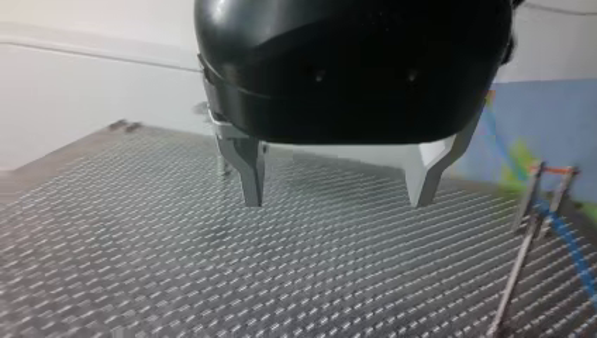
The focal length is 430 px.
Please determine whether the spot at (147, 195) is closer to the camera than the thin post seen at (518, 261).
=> No.
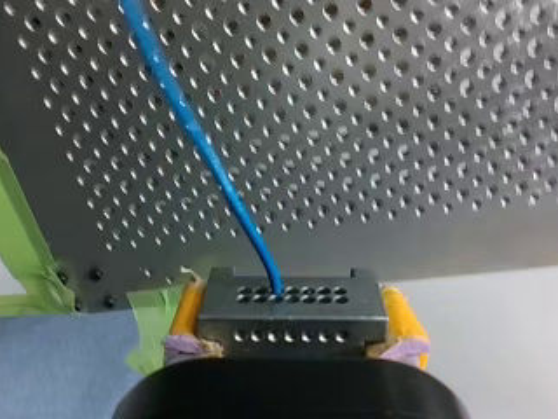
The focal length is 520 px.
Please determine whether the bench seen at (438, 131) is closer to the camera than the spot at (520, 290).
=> Yes.
